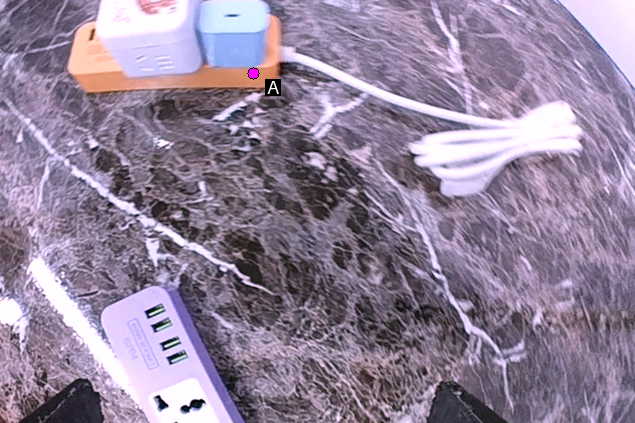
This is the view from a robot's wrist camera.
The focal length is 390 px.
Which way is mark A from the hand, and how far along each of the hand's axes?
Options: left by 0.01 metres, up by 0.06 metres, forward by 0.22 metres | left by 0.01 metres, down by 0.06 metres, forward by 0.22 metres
left by 0.01 metres, up by 0.06 metres, forward by 0.22 metres
